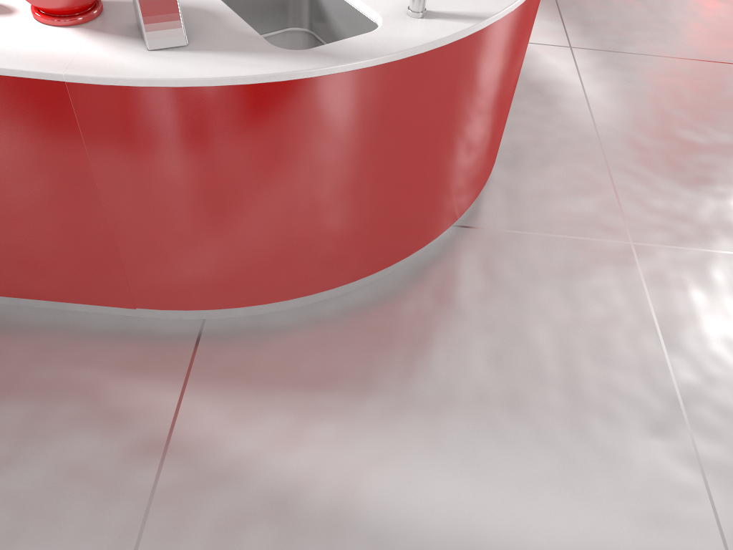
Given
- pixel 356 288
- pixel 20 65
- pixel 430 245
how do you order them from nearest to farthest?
pixel 20 65 → pixel 356 288 → pixel 430 245

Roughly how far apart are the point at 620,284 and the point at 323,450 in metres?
1.23

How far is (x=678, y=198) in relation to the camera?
2.62m

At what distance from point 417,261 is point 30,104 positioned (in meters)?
1.31

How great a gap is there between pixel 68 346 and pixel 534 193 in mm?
1796

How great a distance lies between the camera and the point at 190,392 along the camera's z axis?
6.06 ft

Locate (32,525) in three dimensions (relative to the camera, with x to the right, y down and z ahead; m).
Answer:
(-0.82, 0.62, 1.57)

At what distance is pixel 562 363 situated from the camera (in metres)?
2.02

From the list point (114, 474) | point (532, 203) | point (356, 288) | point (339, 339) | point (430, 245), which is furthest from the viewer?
point (532, 203)

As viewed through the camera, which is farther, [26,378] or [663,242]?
[663,242]

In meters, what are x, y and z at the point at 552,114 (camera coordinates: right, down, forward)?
(0.87, -0.75, 2.97)

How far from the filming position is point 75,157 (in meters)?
1.50

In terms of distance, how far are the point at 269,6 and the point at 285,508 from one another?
1.38 m

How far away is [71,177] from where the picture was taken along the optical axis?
1.55 meters

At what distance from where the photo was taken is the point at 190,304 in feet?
6.25

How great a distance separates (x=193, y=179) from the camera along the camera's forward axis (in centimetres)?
156

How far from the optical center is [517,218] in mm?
2461

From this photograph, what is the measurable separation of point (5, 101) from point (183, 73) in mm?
404

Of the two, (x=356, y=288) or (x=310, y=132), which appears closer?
(x=310, y=132)

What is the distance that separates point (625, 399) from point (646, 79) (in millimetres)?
2004

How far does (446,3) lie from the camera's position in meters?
1.69

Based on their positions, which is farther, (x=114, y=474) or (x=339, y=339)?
(x=339, y=339)

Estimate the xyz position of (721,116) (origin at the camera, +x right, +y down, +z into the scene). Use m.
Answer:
(1.72, -0.77, 3.07)
